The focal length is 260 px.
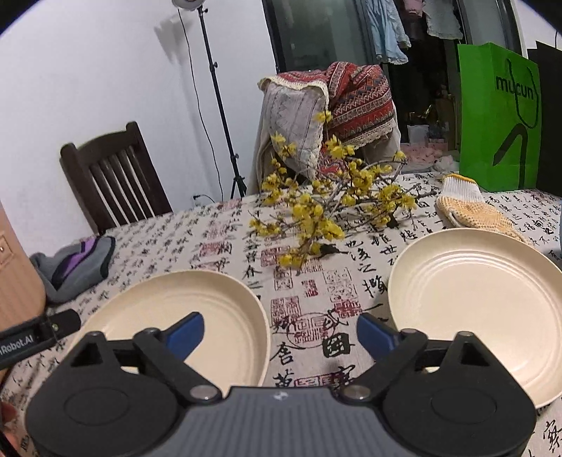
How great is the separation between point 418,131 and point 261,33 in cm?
260.4

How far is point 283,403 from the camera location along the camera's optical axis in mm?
52

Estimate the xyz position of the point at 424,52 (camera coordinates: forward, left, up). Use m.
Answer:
(2.195, -1.812, 2.565)

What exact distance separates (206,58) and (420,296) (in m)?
1.617

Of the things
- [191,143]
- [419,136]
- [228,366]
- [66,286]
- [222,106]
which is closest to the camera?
[228,366]

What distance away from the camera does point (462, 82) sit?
316 mm

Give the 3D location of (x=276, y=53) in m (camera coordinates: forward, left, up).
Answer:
(1.317, 0.038, 1.288)

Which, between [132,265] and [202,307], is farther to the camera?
[132,265]

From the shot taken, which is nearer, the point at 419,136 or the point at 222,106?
the point at 222,106

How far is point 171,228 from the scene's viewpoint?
42.0 cm

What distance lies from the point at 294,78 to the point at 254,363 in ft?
3.135

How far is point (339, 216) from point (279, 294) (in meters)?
0.162

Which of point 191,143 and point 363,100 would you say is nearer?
point 363,100

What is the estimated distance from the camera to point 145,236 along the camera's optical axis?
1.357 ft

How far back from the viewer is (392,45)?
63.58 inches

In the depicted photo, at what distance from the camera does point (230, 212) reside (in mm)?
427

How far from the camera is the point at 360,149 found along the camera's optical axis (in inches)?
37.58

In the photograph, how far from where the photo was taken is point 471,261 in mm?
214

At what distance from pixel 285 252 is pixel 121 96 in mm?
963

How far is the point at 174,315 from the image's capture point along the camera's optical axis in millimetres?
240

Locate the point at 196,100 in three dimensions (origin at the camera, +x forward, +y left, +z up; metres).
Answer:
(1.382, 0.543, 0.971)

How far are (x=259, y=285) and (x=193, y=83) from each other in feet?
5.310

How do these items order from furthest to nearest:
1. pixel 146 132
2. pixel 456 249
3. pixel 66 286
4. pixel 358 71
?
1. pixel 146 132
2. pixel 358 71
3. pixel 66 286
4. pixel 456 249
